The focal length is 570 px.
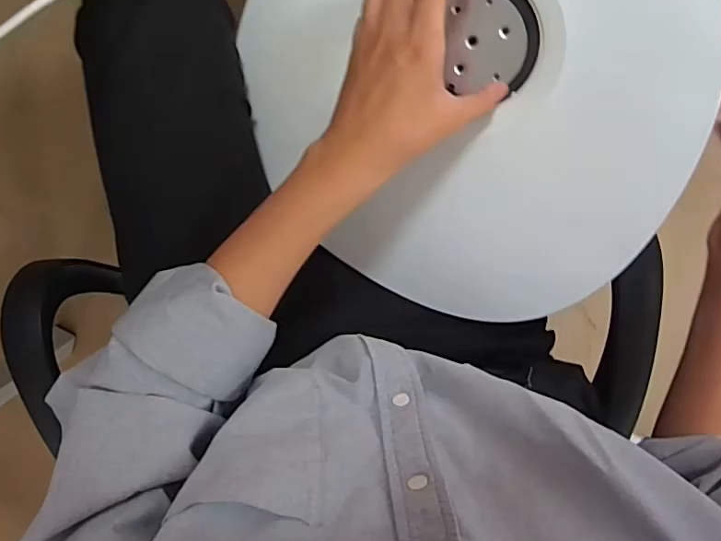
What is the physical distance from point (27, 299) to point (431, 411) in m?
0.37

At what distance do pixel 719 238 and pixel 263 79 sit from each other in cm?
40.2

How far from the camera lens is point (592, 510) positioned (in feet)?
0.93

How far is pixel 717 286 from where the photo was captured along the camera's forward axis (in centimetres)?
38.5

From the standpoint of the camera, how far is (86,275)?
502mm

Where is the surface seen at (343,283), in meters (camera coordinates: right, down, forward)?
(-0.015, 0.012, 0.509)

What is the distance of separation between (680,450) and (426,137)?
1.050 ft

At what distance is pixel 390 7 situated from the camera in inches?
13.79

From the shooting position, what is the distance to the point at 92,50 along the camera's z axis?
38.6 centimetres

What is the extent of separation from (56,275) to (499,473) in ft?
1.34

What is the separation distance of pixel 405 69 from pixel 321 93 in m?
0.12

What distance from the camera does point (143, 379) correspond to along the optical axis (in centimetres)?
35.4

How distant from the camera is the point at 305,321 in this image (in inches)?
19.93

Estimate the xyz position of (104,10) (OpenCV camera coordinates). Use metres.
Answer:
(-0.202, -0.192, 0.373)

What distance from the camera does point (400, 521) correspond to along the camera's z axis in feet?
0.93

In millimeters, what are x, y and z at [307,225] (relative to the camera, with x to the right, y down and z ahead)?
(-34, -28, 359)

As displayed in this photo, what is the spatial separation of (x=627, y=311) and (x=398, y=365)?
0.734 ft

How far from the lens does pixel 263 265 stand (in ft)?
1.22
